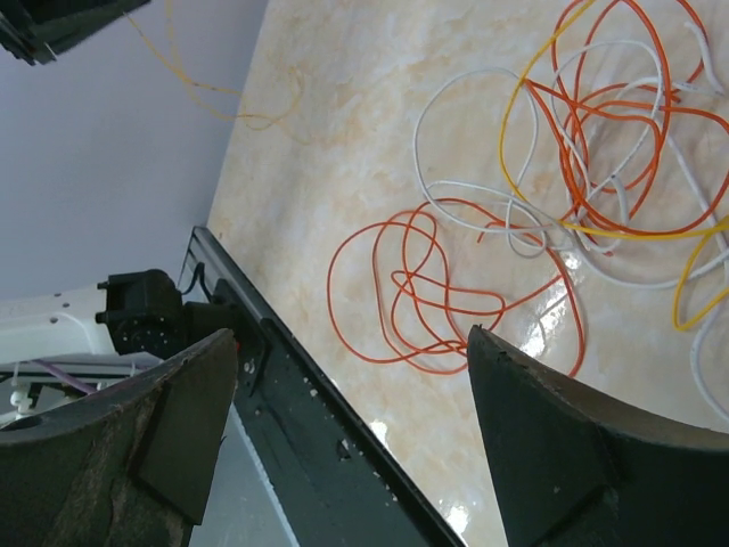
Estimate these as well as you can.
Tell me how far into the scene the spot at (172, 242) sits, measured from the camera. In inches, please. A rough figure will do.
31 inches
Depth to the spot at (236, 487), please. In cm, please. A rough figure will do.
50 centimeters
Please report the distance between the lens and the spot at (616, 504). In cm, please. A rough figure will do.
6 centimeters
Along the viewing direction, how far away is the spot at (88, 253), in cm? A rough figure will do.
72 centimeters
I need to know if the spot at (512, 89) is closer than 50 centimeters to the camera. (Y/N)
Y
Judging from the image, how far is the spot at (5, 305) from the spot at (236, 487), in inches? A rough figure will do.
12 inches
